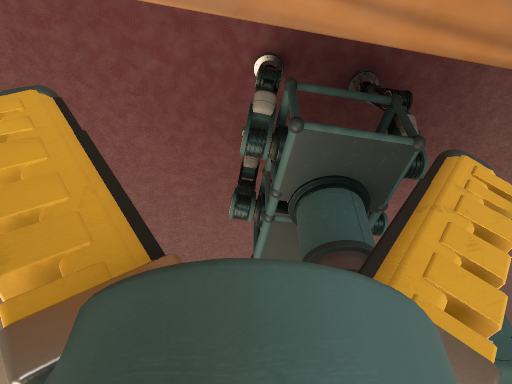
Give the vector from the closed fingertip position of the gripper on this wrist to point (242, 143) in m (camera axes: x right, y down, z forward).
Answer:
(-0.031, -0.101, 0.709)

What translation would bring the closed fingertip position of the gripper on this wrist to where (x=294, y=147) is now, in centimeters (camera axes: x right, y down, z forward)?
(8.1, -8.2, 63.4)

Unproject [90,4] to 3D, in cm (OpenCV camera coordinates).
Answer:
(-47.2, -53.5, 102.2)

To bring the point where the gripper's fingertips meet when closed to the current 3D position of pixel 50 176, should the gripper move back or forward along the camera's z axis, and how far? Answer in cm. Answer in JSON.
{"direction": "back", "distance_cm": 4.4}

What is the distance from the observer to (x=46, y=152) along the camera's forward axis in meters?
0.079

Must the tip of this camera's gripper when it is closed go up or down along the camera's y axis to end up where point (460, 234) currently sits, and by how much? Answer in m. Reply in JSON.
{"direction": "down", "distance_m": 0.021}

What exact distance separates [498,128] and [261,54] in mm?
909

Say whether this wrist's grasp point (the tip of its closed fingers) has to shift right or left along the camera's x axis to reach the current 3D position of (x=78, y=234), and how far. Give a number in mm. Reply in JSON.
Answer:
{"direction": "left", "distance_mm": 32}

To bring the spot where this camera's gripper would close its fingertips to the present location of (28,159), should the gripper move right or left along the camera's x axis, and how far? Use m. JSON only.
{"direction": "left", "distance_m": 0.048}

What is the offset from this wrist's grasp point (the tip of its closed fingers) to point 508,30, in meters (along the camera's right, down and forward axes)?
(0.235, -0.139, 0.215)

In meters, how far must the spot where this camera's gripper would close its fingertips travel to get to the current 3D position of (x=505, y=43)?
0.351

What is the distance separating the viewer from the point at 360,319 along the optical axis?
0.044 metres

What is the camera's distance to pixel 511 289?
2064 mm

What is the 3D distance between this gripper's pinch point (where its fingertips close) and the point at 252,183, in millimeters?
1062

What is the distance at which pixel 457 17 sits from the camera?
32.5 centimetres

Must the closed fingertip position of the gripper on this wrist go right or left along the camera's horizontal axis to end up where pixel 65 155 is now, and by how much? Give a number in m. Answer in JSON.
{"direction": "left", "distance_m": 0.042}

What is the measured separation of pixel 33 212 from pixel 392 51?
4.017 ft

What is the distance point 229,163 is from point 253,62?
42.5 cm

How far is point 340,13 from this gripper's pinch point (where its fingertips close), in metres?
0.266

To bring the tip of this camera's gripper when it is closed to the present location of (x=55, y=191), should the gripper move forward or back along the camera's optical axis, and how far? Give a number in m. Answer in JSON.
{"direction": "back", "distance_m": 0.047}
